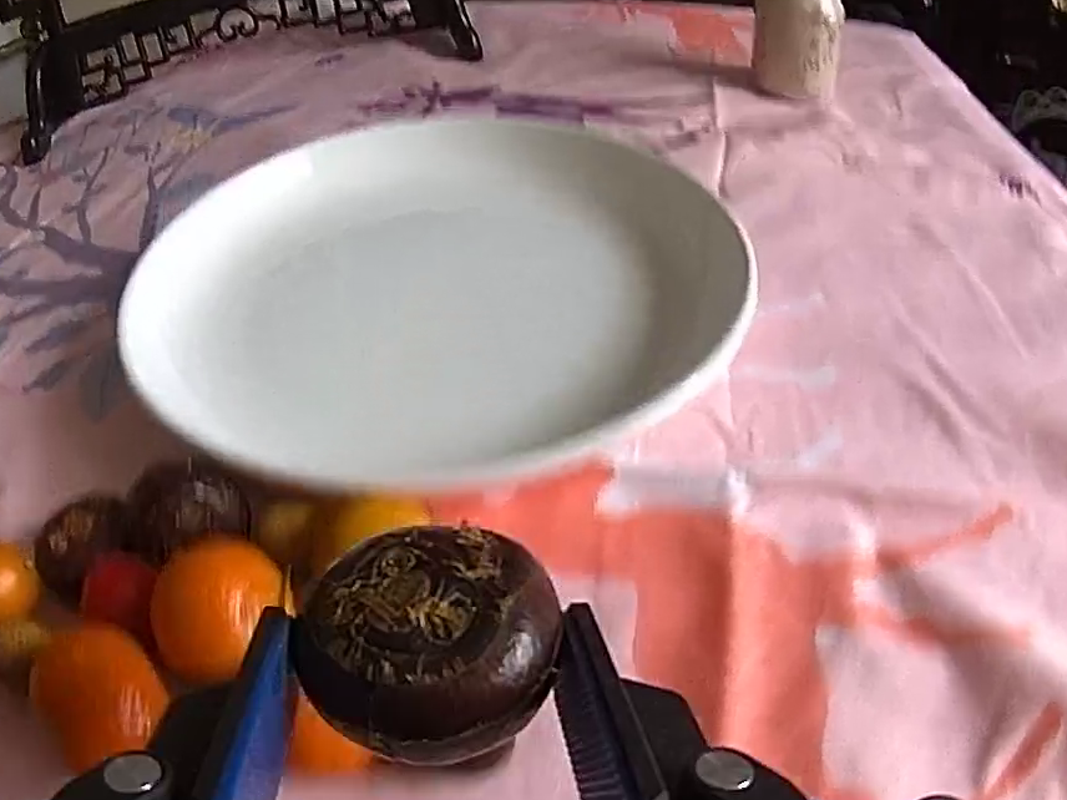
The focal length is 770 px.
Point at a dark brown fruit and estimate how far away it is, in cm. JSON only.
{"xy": [425, 646], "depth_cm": 10.2}
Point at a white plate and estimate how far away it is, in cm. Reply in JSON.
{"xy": [411, 303], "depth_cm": 32.0}
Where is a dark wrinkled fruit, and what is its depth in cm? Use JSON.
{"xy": [85, 527], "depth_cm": 23.2}
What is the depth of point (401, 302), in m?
0.32
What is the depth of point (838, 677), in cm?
18.4
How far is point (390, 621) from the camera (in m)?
0.10
